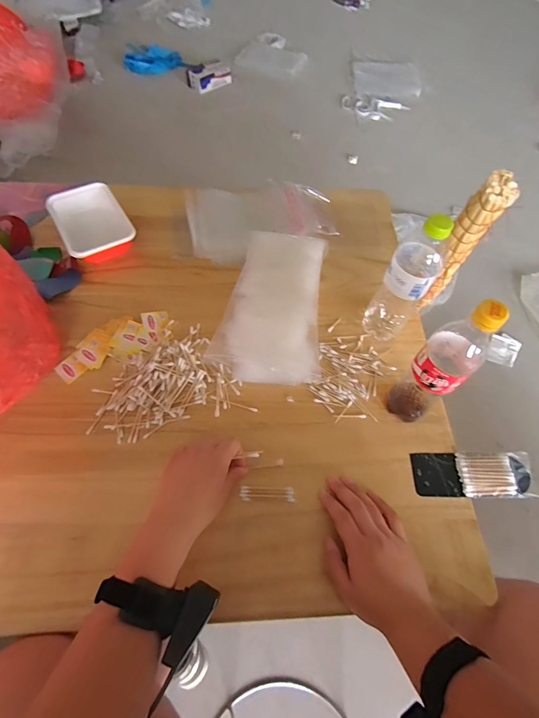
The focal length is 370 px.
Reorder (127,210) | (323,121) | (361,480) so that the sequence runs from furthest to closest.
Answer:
(323,121)
(127,210)
(361,480)

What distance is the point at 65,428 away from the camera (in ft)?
1.750

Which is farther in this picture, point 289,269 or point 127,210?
point 127,210

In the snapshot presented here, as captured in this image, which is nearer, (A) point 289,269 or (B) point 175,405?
(B) point 175,405

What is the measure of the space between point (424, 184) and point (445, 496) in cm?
142.9

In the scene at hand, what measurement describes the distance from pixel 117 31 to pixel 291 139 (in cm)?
114.9

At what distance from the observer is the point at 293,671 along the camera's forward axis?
2.659 ft

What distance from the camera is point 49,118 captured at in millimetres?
1606

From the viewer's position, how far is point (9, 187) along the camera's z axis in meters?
0.731

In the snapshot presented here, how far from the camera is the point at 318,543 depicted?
0.467 meters

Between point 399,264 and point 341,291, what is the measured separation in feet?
0.575

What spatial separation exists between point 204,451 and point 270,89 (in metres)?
1.935

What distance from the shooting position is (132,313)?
2.031 feet

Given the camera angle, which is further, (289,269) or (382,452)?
(289,269)

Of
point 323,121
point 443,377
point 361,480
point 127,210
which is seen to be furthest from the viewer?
point 323,121

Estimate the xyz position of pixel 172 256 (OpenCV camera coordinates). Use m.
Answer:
(-0.176, -0.185, 0.680)

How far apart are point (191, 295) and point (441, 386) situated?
0.422 meters

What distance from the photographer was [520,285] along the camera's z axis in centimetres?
130.8

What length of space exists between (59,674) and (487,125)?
2.275 meters

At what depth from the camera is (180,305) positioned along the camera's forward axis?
2.091 ft

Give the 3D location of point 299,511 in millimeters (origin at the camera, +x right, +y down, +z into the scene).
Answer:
(39, 201, 489)

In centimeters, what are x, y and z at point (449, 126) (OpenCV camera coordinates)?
(82.1, -106.0, 172.3)

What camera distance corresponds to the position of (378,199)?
2.461 feet
